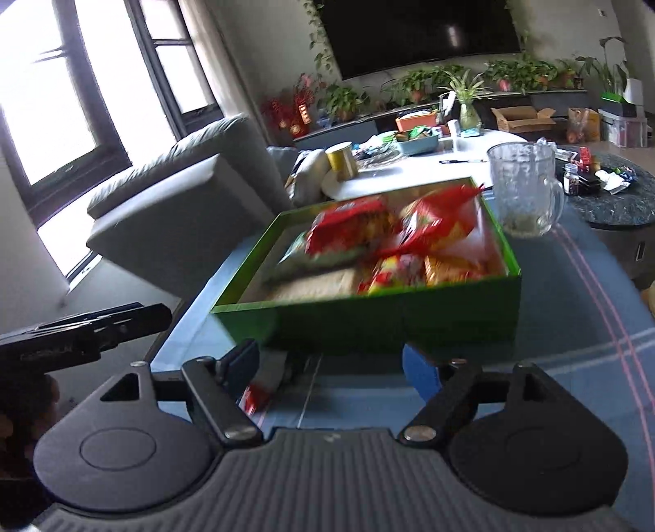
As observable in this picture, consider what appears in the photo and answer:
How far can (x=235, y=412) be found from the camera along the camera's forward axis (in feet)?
0.210

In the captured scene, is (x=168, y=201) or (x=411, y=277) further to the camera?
(x=168, y=201)

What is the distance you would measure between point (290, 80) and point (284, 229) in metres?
2.322

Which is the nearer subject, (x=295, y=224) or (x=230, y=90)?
(x=295, y=224)

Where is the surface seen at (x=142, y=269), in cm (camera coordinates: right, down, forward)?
(-57.6, -1.2, 80.1)

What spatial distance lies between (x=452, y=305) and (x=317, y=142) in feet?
7.604

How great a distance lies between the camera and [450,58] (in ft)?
6.051

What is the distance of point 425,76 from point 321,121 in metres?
0.914

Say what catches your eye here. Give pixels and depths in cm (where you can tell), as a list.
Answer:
- glass mug [524, 192]
- box [369, 315]: 23.1 cm

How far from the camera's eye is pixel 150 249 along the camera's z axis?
708 millimetres

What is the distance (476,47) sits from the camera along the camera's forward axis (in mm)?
1733

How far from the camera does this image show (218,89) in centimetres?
190.1

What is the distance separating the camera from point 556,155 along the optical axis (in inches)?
30.56

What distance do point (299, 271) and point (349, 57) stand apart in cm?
236.6

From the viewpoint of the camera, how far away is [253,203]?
0.652 m

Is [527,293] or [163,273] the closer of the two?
[527,293]

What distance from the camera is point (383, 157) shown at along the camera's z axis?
104.1 cm

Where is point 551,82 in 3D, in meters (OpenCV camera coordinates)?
(1.780, -1.535, 1.597)
